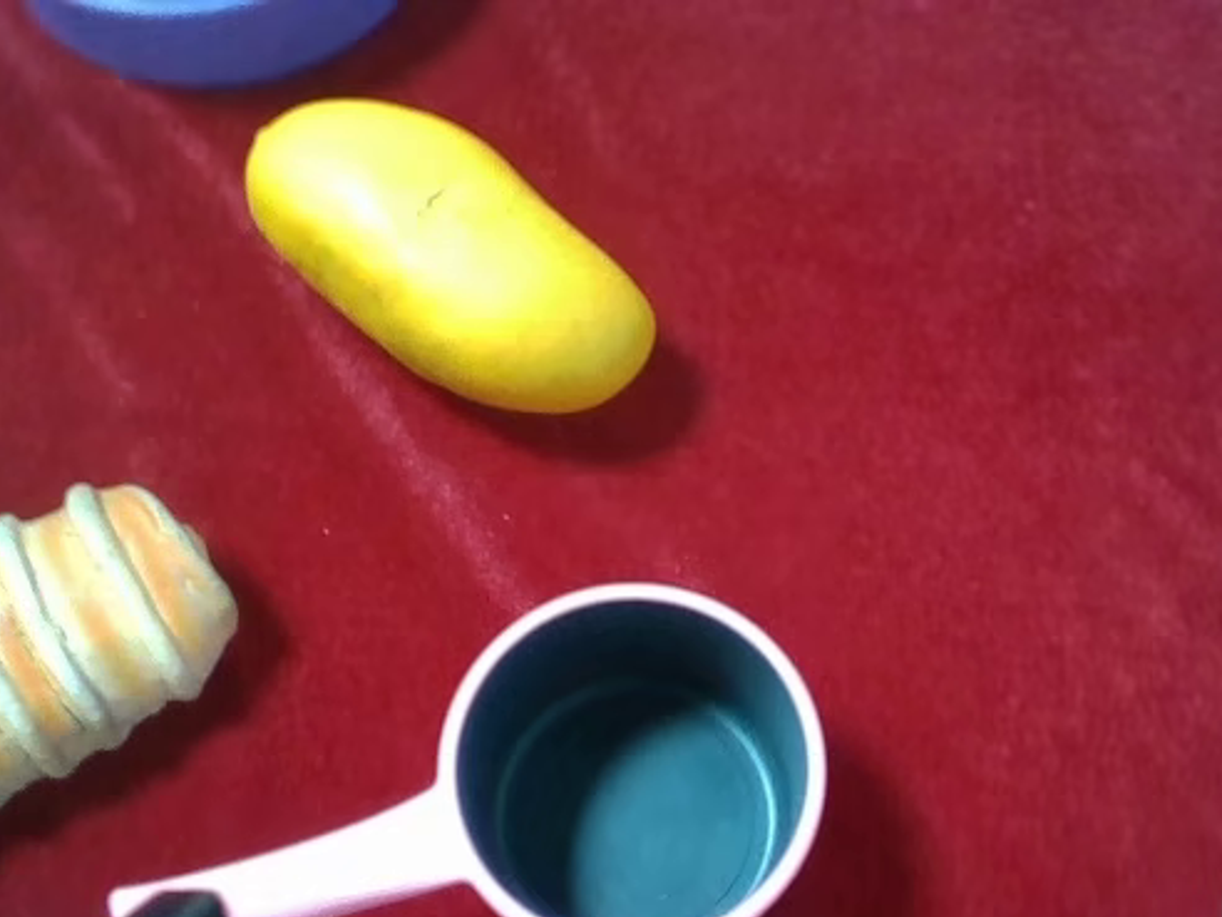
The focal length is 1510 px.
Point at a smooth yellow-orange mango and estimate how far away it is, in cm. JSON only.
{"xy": [391, 209], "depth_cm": 39.5}
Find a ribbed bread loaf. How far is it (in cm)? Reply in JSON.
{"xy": [38, 639], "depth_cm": 36.8}
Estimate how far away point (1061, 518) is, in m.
0.429
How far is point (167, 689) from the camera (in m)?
0.385
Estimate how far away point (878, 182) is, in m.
0.470
